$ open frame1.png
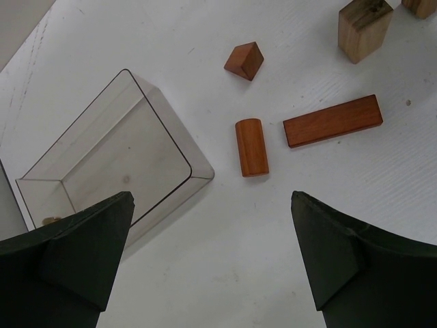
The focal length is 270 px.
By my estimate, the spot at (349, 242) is 8 cm from the camera.
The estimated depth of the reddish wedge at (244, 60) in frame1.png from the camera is 28 cm.
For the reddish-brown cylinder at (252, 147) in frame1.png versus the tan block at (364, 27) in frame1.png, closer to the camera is the tan block.
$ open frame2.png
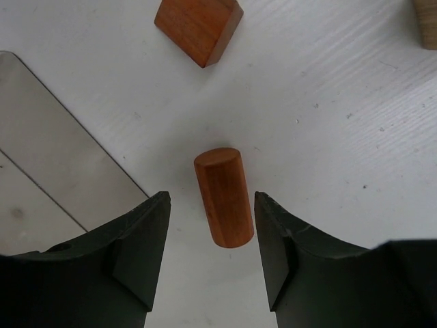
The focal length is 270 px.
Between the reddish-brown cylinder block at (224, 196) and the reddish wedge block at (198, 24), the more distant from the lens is the reddish-brown cylinder block.
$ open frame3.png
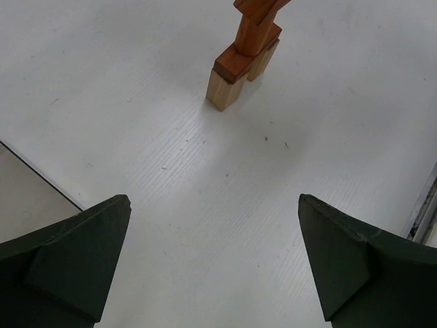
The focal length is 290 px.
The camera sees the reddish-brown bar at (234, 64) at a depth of 29 cm.
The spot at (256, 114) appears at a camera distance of 37 cm.
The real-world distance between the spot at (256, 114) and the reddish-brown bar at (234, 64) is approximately 9 cm.
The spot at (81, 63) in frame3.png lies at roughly 35 cm from the camera.
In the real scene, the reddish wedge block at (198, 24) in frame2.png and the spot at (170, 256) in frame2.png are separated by 17 cm, point to point.
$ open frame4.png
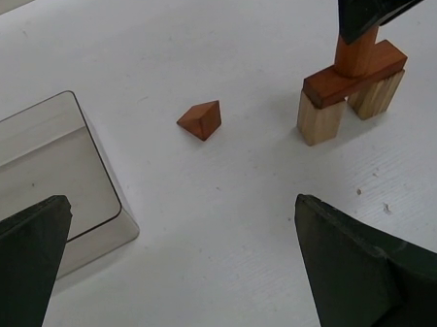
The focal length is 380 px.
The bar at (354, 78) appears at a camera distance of 33 cm.
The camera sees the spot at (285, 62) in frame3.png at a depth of 40 cm.
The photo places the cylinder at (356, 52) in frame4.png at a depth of 31 cm.
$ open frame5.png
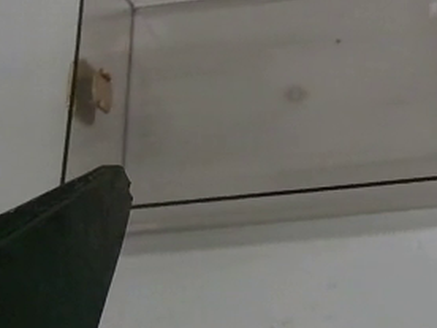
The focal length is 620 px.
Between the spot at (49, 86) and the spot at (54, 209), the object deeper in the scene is the spot at (49, 86).
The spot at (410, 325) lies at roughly 32 cm from the camera.
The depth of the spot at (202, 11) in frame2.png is 12 cm.
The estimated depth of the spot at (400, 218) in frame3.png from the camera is 36 cm.
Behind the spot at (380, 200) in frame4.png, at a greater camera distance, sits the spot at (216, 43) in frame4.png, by 12 cm.
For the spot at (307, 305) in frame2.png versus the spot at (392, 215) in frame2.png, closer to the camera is the spot at (307, 305) in frame2.png.
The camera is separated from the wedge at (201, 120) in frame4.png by 38 cm.
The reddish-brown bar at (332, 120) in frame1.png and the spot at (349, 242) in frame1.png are 21 cm apart.
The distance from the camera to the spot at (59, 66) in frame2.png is 17 cm.
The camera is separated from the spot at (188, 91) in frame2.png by 16 cm.
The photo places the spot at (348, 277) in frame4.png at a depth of 10 cm.
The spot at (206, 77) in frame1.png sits 33 cm from the camera.
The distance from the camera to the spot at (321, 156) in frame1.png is 28 cm.
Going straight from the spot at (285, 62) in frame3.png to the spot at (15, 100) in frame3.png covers 34 cm.
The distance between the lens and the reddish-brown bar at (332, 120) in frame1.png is 26 cm.
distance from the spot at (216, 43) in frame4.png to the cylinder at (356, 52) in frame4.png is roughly 21 cm
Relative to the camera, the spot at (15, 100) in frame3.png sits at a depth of 32 cm.
